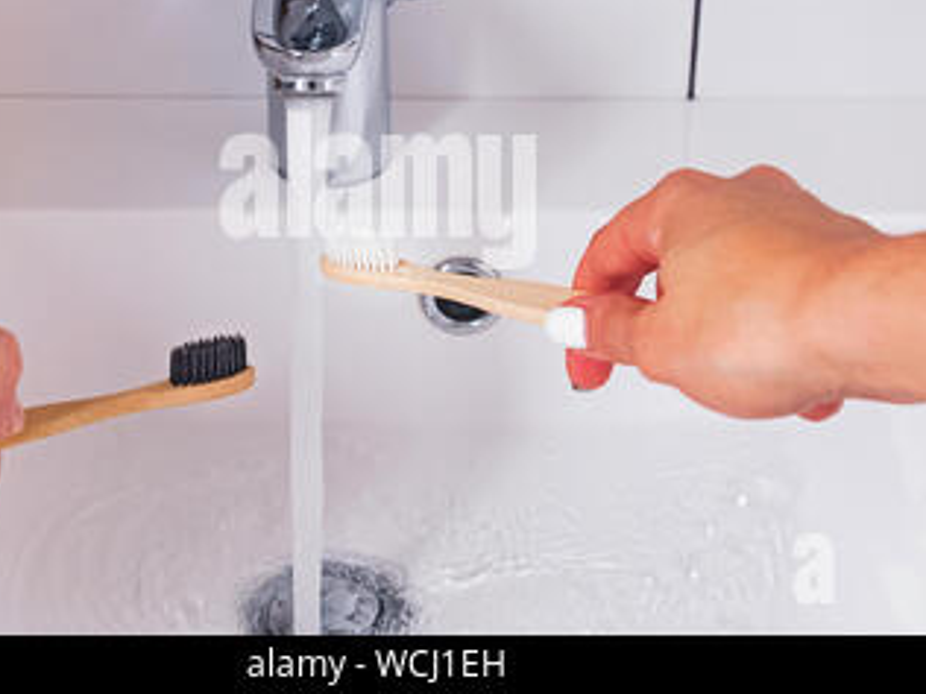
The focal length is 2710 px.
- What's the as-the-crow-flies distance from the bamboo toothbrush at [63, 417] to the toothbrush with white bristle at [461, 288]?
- about 5.8 inches
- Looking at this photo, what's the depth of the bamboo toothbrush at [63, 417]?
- about 36.5 inches
